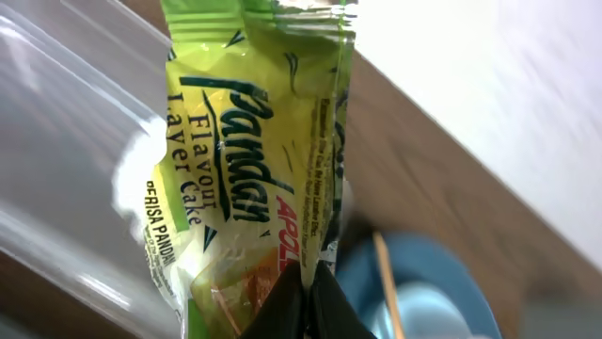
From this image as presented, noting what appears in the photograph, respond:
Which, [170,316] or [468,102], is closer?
[170,316]

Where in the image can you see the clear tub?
[66,152]

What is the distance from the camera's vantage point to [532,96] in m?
0.38

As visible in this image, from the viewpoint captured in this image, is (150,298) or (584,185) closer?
(150,298)

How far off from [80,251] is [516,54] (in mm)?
473

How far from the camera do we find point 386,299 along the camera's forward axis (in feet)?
0.80

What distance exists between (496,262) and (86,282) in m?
0.46

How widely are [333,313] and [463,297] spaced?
0.31 metres

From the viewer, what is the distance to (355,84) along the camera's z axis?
42.1 cm

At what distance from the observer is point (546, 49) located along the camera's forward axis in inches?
13.32

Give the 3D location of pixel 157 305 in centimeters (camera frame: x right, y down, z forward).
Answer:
(-10.5, 9.8, 21.9)

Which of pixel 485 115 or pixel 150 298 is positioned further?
pixel 485 115

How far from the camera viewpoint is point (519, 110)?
397 millimetres

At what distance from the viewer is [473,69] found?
0.39 meters

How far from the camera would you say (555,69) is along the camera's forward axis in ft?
1.14

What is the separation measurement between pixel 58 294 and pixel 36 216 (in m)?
0.06

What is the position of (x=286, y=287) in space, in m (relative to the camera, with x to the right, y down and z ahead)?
(-0.004, 0.029, 0.074)

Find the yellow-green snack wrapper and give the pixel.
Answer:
(249,160)

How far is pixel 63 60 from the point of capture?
0.25 meters
